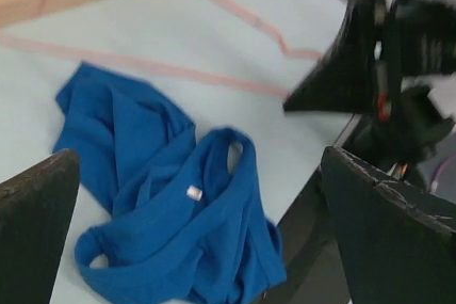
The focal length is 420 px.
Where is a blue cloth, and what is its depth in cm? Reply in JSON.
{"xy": [188, 234], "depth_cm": 45.2}
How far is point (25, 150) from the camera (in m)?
0.500
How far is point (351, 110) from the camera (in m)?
0.370
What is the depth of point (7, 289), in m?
0.095
